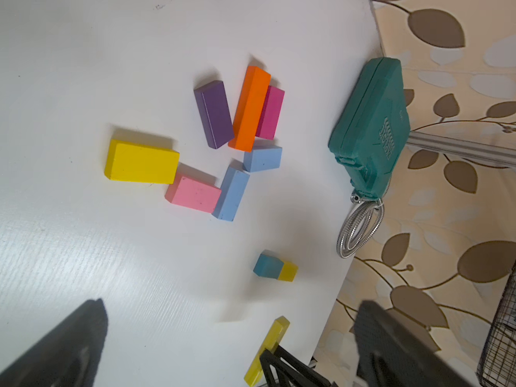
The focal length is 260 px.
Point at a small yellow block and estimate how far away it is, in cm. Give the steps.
Pixel: (137, 163)
Opposite edges: (107, 158), (176, 171)
Size in the image = √((176 - 107)² + (171 - 158)²) = 70 px
Actual size ≈ 6.0 cm
Distance from the camera = focal length · actual size / size in the image = 260 · 6.0 / 70 = 22.3 cm
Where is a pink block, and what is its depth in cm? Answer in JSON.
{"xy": [274, 97], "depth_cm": 31.7}
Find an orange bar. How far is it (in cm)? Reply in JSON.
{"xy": [256, 83], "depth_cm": 29.0}
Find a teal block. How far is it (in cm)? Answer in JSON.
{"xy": [269, 267], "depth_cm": 41.6}
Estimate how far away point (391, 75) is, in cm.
44.4
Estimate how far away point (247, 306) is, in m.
0.429
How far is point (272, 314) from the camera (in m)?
0.498
